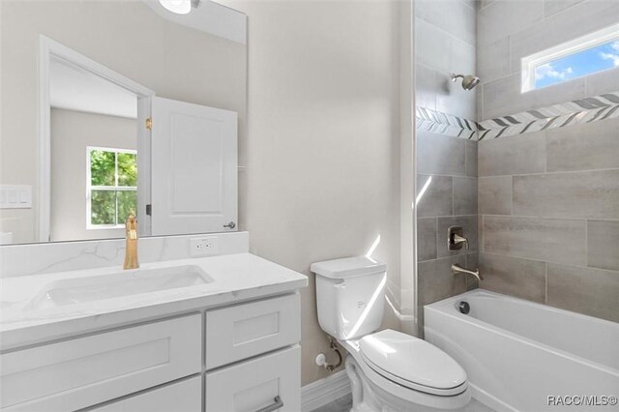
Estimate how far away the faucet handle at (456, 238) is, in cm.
214.3
